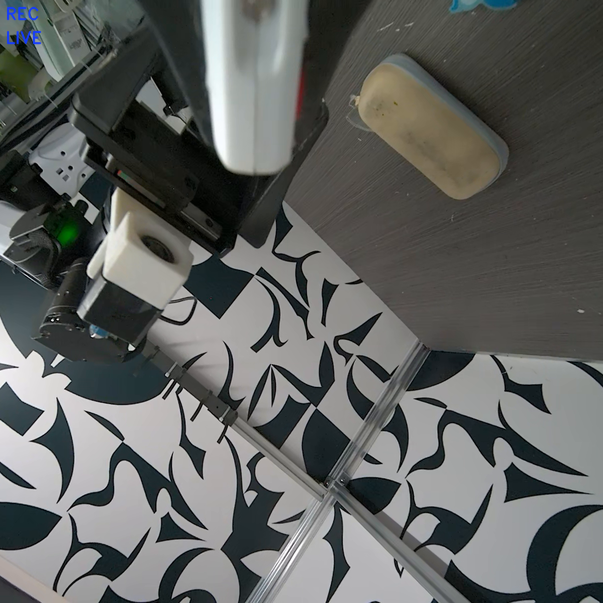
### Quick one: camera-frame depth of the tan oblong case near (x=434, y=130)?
14.4 inches.

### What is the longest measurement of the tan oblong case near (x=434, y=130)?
7.0 inches.

